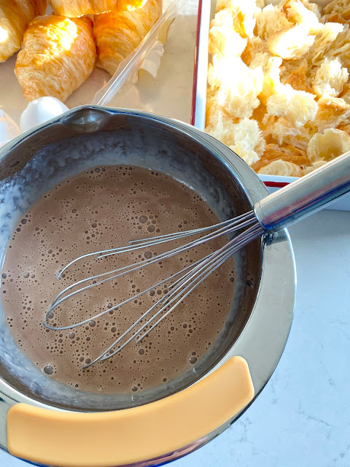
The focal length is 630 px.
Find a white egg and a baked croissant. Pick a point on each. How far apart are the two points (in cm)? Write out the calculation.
White egg: pixel (41, 112), depth ≈ 55.5 cm
Baked croissant: pixel (55, 56), depth ≈ 58.5 cm
Gap across the image ≈ 5.7 cm
Depth gap = 58.5 − 55.5 = 3.0 cm
Distance = √(gap across the image² + depth gap²) = √(5.7² + 3.0²) = 6.4 cm
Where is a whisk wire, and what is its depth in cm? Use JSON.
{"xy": [173, 287], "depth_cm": 46.8}
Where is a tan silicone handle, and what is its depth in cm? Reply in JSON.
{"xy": [130, 425], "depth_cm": 37.1}
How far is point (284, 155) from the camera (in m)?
0.561
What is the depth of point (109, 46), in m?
0.604
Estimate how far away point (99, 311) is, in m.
0.463
